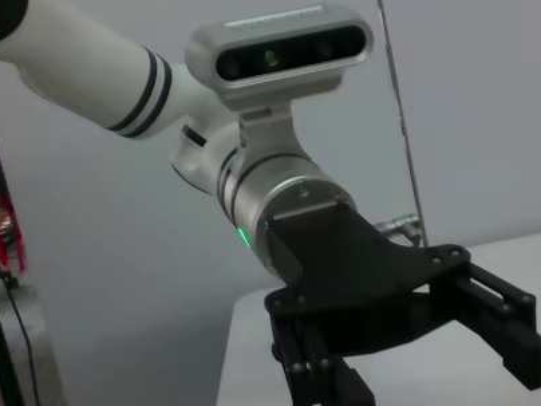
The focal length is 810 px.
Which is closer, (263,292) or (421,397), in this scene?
(421,397)

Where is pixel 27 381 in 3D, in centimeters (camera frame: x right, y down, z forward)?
(-71.2, 52.1, 241.6)

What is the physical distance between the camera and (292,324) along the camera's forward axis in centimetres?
35.7

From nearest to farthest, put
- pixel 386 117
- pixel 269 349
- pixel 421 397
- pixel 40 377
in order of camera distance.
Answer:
pixel 421 397 → pixel 269 349 → pixel 386 117 → pixel 40 377

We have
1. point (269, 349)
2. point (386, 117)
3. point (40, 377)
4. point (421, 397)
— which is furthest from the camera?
point (40, 377)

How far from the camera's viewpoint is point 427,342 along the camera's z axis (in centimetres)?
63.6

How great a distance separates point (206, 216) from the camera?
2.677ft

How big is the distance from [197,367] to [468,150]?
13.98 inches

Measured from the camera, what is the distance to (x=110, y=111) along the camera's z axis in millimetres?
535

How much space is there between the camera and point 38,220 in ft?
2.696

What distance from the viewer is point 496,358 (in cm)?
58.9

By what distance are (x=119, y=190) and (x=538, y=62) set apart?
429 millimetres

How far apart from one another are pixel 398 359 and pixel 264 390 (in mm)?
103

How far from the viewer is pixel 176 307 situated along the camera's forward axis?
0.839 metres

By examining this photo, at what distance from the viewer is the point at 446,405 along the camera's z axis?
541mm

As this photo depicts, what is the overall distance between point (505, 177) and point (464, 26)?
155 mm

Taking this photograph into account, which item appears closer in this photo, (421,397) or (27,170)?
(421,397)

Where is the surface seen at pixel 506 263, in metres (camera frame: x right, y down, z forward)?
(0.218, 0.056, 0.754)

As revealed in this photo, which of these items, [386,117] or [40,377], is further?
[40,377]

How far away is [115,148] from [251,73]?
39.4cm

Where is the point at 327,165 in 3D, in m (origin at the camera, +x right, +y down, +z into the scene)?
(0.057, -0.037, 0.806)

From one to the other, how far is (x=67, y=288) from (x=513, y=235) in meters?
0.455

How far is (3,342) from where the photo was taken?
1.552 metres
